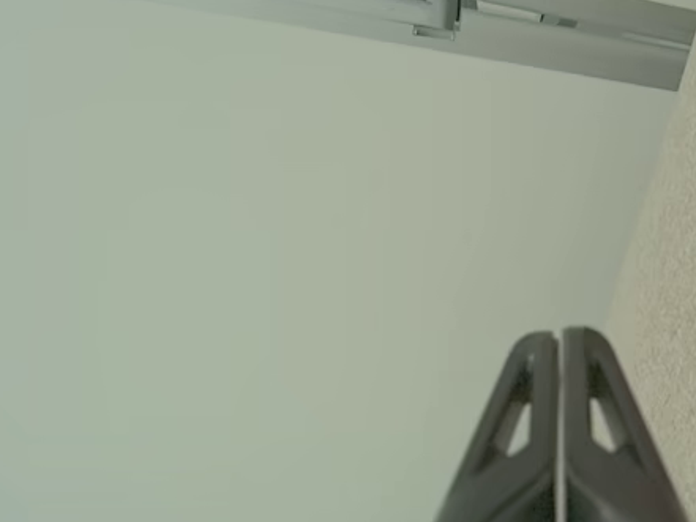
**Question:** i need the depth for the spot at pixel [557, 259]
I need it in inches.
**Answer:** 30.9

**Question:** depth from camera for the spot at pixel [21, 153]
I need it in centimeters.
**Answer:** 79.6

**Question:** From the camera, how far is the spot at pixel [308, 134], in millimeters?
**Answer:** 755

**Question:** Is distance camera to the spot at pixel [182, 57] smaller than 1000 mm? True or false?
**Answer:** true

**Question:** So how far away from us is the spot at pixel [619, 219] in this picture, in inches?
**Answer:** 29.6

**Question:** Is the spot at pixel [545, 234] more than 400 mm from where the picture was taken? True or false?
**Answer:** true

